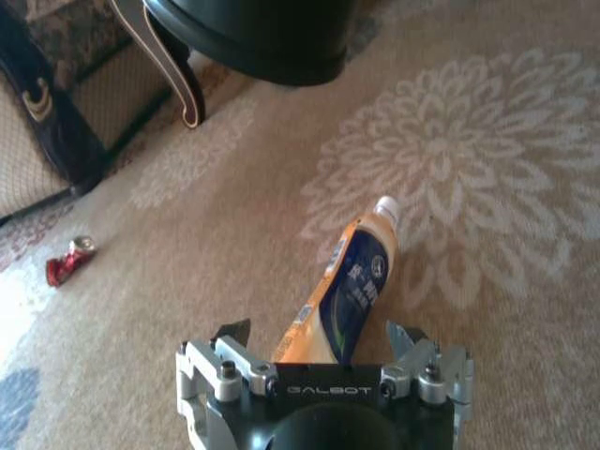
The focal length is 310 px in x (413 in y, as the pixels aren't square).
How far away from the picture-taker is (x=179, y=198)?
0.755 metres

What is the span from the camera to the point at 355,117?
617mm

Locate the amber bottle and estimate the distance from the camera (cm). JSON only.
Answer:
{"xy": [361, 272], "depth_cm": 29.7}

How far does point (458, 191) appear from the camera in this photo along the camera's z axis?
15.10 inches

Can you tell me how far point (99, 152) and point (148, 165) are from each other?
33.9 centimetres

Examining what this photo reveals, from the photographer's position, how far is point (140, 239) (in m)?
0.707

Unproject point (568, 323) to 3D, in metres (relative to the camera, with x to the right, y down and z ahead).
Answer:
(0.217, 0.059, 0.246)

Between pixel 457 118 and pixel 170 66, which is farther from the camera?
pixel 170 66

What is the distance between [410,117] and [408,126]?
0.021 metres

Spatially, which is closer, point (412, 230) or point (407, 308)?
point (407, 308)

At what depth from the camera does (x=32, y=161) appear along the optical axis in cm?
106.9

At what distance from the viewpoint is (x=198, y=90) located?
1.031 metres

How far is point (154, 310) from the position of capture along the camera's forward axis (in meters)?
0.513

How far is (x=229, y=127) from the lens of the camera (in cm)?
91.3

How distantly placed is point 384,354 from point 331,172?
0.288 meters

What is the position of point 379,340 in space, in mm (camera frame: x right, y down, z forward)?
(77, 86, 309)

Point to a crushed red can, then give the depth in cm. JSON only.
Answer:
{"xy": [70, 262], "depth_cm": 74.0}

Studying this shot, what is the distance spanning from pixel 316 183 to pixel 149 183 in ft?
2.050

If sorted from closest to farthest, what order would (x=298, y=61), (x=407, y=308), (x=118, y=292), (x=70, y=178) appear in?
(x=298, y=61)
(x=407, y=308)
(x=118, y=292)
(x=70, y=178)
